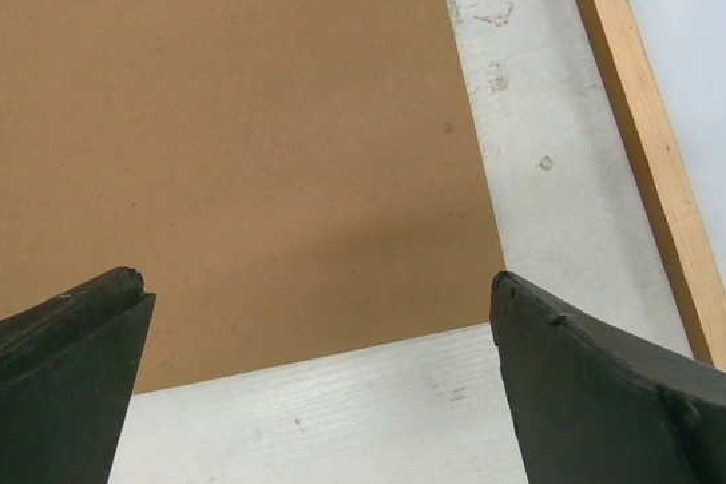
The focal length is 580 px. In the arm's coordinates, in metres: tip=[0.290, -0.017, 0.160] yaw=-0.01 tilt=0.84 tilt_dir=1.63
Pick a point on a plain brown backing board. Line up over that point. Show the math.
Plain brown backing board: pixel (166, 51)
Spot straight below the gripper: (351, 235)
Offset right in the image ≈ -0.097 m
Offset up in the image ≈ 0.095 m
Image right, in the arm's axes = (cos(yaw), sin(yaw)) = (cos(-0.01), sin(-0.01)) = (1.000, -0.010)
Image up, in the arm's axes = (-sin(yaw), cos(yaw)) = (0.010, 1.000)
Move = offset right × image right + offset up × image up = -0.097 × (1.000, -0.010) + 0.095 × (0.010, 1.000) = (-0.096, 0.096) m
Target = tip + move = (0.290, -0.017) + (-0.096, 0.096) = (0.194, 0.079) m
Length of the move = √((-0.096)² + 0.096²) = 0.136 m
Lined up to begin with (within 0.02 m)? 0.136 ≥ 0.02, so no
